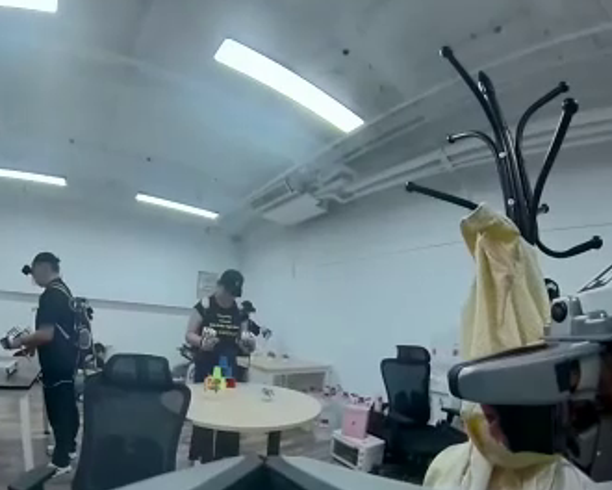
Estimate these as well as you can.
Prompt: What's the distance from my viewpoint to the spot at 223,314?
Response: 1.97 meters.

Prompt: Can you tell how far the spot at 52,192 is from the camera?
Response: 3.38 meters.

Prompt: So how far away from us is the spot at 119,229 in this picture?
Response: 4.07 meters.

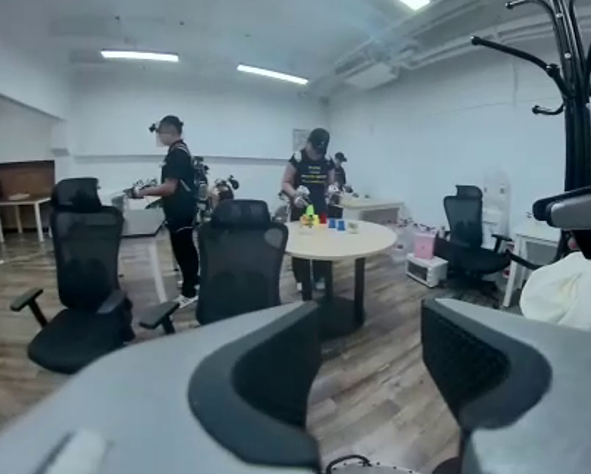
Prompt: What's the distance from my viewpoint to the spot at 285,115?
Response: 4.49 meters.

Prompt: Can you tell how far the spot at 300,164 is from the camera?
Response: 1.94 meters.

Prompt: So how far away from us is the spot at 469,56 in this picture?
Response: 1.56 meters.

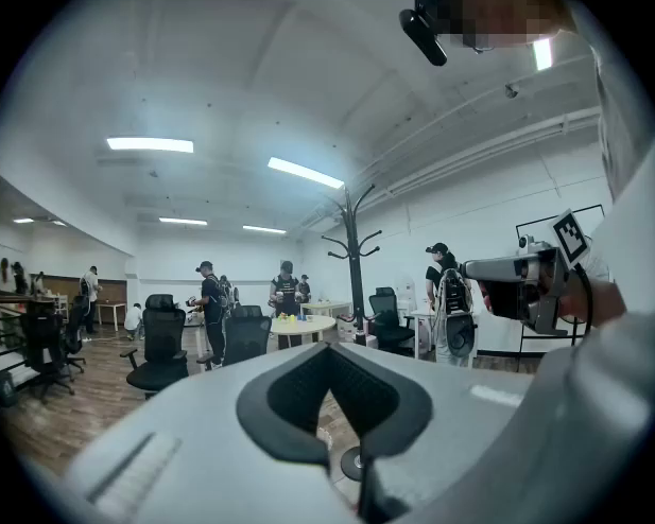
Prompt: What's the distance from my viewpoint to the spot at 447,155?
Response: 1.98 meters.

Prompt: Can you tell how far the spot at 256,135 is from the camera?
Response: 2.02 meters.

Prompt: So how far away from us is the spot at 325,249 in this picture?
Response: 4.76 meters.

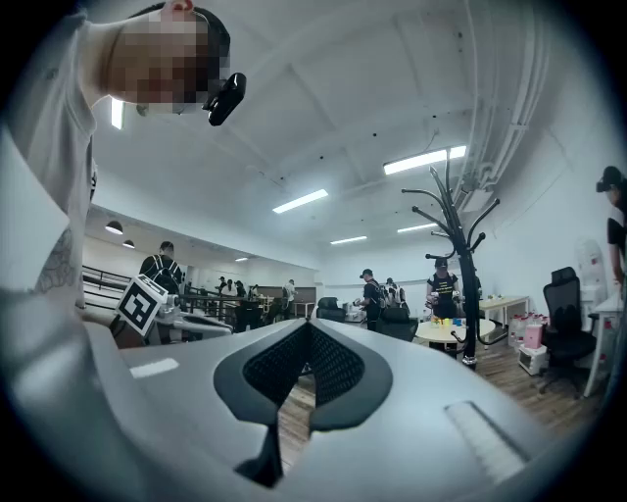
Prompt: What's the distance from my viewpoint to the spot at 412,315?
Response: 3.97 meters.

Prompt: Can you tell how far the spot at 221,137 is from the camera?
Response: 2.01 meters.

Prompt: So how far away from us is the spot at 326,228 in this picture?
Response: 4.99 meters.

